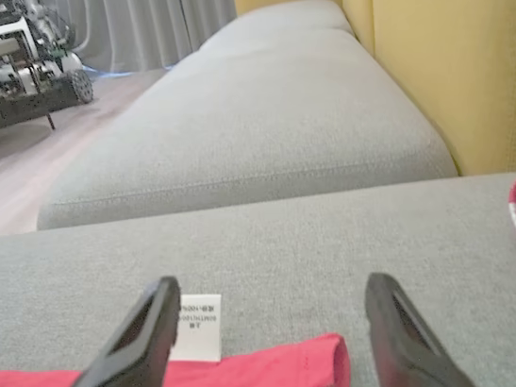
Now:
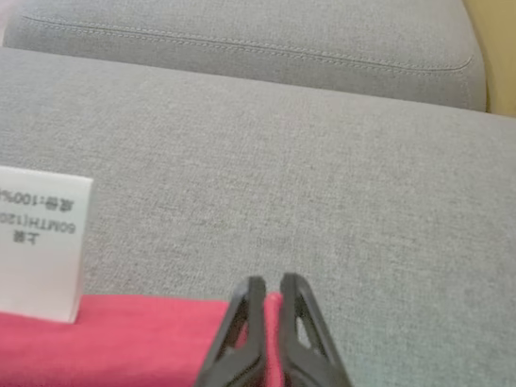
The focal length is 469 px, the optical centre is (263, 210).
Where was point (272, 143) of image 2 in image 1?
[282, 243]
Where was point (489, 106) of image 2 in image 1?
[460, 172]
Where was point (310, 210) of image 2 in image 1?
[327, 283]
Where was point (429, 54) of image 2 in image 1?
[398, 146]
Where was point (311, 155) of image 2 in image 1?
[317, 243]
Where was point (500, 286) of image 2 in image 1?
[500, 301]
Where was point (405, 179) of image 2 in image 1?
[399, 242]
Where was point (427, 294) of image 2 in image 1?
[441, 321]
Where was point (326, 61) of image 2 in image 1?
[313, 175]
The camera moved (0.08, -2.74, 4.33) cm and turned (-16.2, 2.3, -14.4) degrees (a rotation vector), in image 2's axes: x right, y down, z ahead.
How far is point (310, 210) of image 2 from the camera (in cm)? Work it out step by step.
Match in image 1: (327, 283)
Lens distortion: small
Corrected for the turn = (327, 283) rotated by (16.2, -2.3, 14.4) degrees = (304, 162)
Shift in y = 162 - 210 = -48 px
Pixels from centre = 162 - 210 = -48 px
Depth = (focal length × move down - pixels from centre × move ahead) / shift = (469 × (-2.74) - (-48) × 4.33) / (-48) = (-1285.06 - (-207.84)) / (-48) = -1077.22 / (-48) = 22.4 cm
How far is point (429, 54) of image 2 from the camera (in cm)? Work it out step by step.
Match in image 1: (398, 146)
Lens distortion: small
Corrected for the turn = (398, 146) rotated by (16.2, -2.3, 14.4) degrees = (416, 42)
Shift in x = 416 - 429 = -13 px
Pixels from centre = 416 - 263 = 153 px
Depth = (focal length × move right - pixels from centre × move ahead) / shift = (469 × 0.08 - 153 × 4.33) / (-13) = (37.52 - 662.49) / (-13) = -624.97 / (-13) = 48.1 cm
